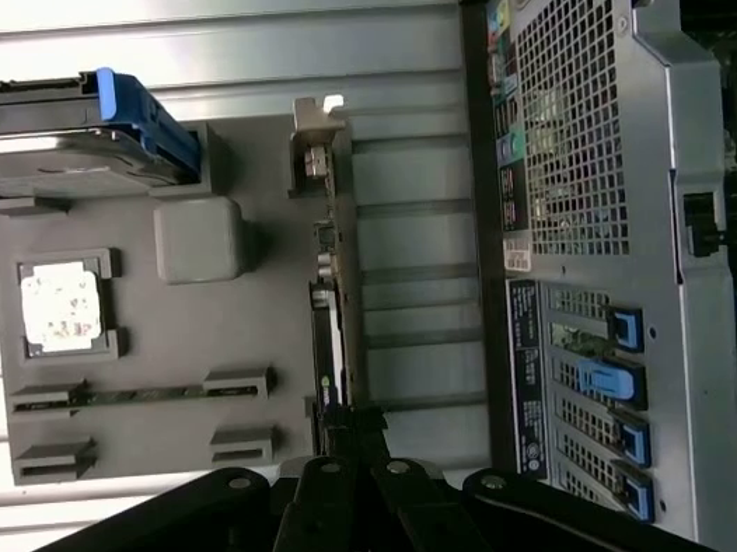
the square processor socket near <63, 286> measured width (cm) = 4.9
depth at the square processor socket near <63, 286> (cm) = 31.2
